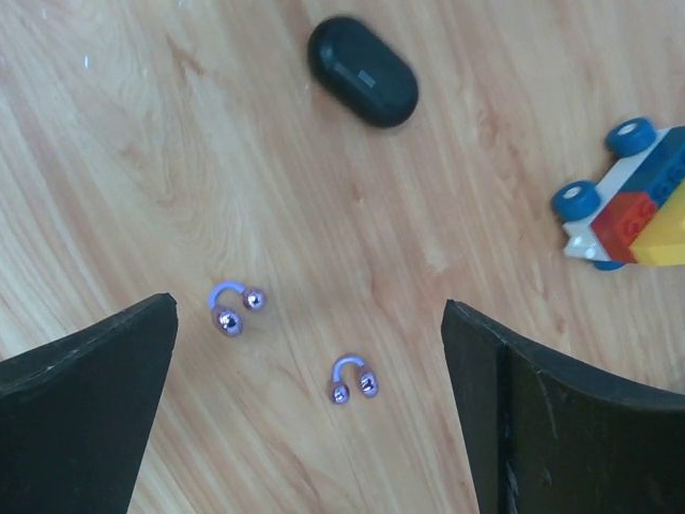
1. Which is farther out, point (626, 487) or point (556, 96)? Answer in a sentence.
Between point (626, 487) and point (556, 96), the one lying at greater depth is point (556, 96).
2. Depth to point (92, 462), please. No need to be exact. Answer in a sentence.
From the lens, point (92, 462) is about 4 inches away.
3. Estimate the camera's range to point (67, 304). No need to be exact. Answer in a sentence.
By my estimate, point (67, 304) is 8 inches from the camera.
4. Pick the nearer of point (309, 125) and point (87, 286). Answer in a sentence.
Weighing point (309, 125) against point (87, 286) for camera distance, the nearer is point (87, 286).
